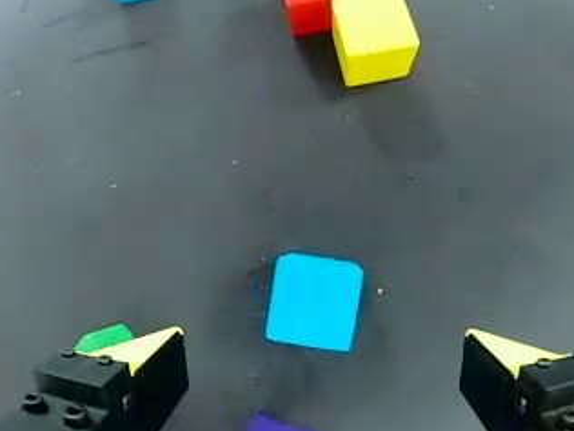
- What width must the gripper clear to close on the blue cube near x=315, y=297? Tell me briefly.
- Roughly 0.030 m.
